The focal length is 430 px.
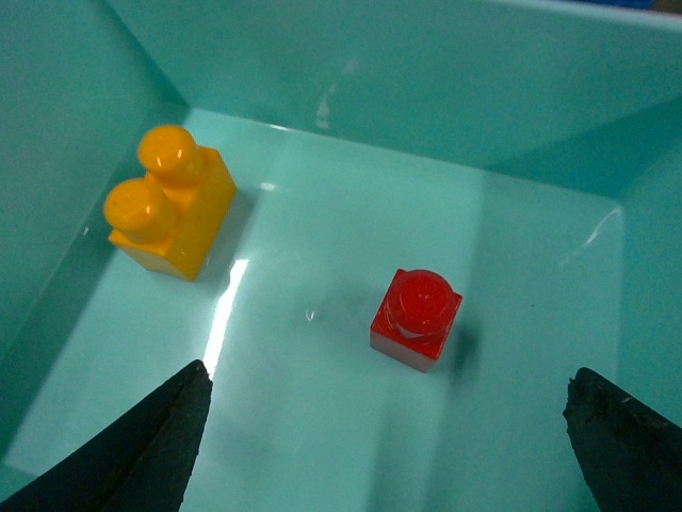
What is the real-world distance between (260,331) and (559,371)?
0.15 m

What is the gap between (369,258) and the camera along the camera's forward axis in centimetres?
23.2

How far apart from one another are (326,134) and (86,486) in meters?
0.23

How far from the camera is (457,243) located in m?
0.23

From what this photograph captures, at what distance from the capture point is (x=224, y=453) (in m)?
0.20

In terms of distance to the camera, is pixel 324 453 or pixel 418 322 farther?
pixel 324 453

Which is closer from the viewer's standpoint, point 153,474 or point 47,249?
point 153,474

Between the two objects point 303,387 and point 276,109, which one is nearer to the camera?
point 303,387

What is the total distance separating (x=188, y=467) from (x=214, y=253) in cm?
16.3

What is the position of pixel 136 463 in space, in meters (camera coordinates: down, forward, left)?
(0.031, 0.067, 0.033)

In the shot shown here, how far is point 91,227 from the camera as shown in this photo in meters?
0.25

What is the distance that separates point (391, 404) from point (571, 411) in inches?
4.65

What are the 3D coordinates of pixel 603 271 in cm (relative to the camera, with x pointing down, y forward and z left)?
(0.3, 22.1, -13.3)

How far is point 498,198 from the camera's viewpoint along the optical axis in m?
0.24

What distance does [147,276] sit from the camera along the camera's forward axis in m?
0.23

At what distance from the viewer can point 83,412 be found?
213mm

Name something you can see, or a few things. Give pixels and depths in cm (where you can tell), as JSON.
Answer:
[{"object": "small glossy red plastic block", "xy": [417, 318], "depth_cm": 16.2}, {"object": "shallow turquoise plastic box", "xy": [319, 64]}, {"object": "orange-yellow two-stud brick", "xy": [171, 212], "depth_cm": 19.6}]

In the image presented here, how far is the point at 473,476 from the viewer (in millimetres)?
193
